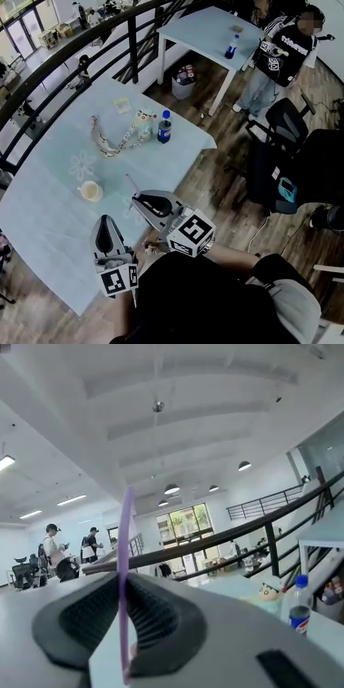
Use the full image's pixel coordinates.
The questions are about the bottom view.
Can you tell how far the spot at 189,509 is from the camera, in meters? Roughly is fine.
7.31 m
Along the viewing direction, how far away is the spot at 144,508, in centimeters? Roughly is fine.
680 cm
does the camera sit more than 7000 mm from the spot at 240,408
No
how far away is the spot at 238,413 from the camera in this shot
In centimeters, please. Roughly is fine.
364 cm
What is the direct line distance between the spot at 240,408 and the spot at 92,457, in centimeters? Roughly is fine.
445 cm
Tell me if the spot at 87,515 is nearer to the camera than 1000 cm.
Yes
